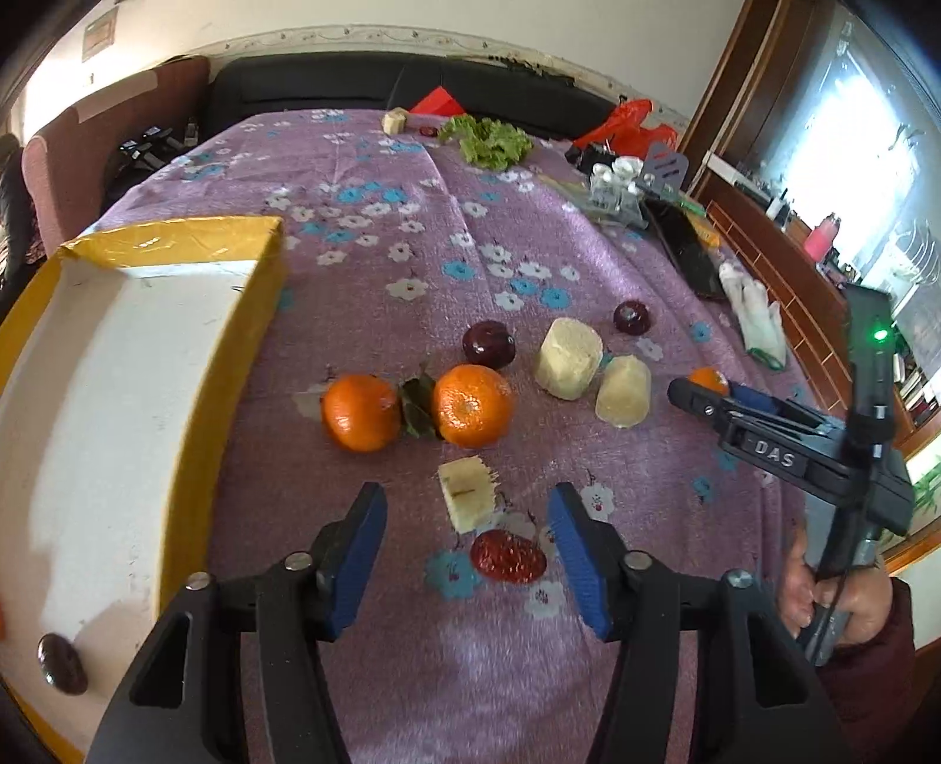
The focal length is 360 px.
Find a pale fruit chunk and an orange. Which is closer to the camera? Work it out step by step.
Pale fruit chunk: pixel (573, 348), depth ≈ 18.2 cm
Orange: pixel (471, 401), depth ≈ 14.9 cm
Comparison: 14.9 < 18.2
Closer: orange
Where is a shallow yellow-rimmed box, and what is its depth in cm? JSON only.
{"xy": [184, 298], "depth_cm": 17.2}
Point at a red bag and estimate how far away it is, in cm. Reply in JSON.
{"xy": [622, 128], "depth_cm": 82.3}
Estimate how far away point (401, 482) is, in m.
0.151
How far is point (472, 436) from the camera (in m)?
0.152
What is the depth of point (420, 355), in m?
0.194
